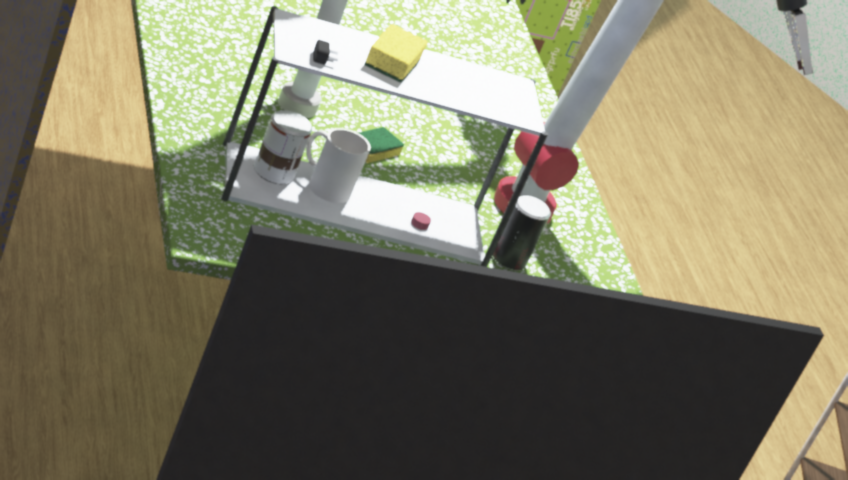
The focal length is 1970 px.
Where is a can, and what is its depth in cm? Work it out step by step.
Position in the image: (282, 147)
Edge pixels: (270, 181), (295, 113)
Span in the image = sqrt((295 - 270)^2 + (181 - 113)^2) = 72 px
Real span: about 12.4 cm
Depth = focal length * real span / span in the image = 1970 * 12.4 / 72 = 339.3 cm
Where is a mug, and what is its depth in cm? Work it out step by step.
Position in the image: (337, 164)
Edge pixels: (318, 196), (345, 129)
Span in the image = sqrt((345 - 318)^2 + (196 - 129)^2) = 72 px
Real span: about 12.7 cm
Depth = focal length * real span / span in the image = 1970 * 12.7 / 72 = 347.5 cm
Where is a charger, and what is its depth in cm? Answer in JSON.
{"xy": [323, 52], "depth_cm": 320.9}
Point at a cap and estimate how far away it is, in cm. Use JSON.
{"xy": [421, 220], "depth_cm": 345.5}
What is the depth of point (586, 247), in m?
3.628
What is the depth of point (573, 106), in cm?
351.4
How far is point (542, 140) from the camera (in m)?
3.305
